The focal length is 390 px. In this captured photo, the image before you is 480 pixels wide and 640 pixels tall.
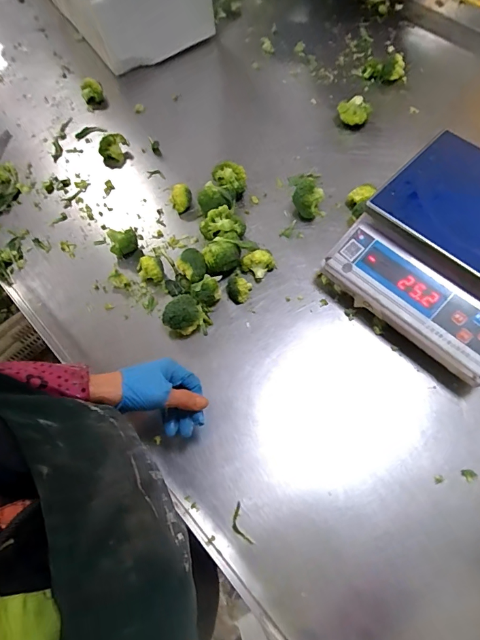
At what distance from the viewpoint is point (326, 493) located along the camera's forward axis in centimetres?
51.2

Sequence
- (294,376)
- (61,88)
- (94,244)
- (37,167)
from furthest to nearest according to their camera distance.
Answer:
(61,88) → (37,167) → (94,244) → (294,376)

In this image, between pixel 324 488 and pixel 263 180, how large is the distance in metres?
0.520

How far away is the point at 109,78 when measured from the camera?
2.724 feet

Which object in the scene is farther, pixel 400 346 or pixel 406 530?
pixel 400 346

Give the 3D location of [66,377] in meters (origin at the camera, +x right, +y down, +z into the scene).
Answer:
(-0.190, 0.063, 0.432)

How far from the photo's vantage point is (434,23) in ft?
2.913

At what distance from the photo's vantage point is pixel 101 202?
715 millimetres

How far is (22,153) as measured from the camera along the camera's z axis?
752 millimetres

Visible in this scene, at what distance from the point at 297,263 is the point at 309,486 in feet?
1.116

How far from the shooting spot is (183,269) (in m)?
0.625

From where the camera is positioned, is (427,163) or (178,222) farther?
(178,222)

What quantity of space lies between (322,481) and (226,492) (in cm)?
12.8

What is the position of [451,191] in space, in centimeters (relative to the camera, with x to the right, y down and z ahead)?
(30.6, -18.5, 57.0)

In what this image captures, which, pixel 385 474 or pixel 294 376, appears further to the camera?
pixel 294 376

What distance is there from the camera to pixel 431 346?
0.547 m

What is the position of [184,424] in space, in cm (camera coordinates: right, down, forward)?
(-7.0, 13.2, 49.5)

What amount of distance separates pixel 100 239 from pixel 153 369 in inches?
13.01

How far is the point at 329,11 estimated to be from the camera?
922 millimetres

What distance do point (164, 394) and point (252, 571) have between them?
0.248 metres

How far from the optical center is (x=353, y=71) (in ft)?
2.678

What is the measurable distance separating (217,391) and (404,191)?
394 millimetres

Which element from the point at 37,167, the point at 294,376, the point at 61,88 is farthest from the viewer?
the point at 61,88
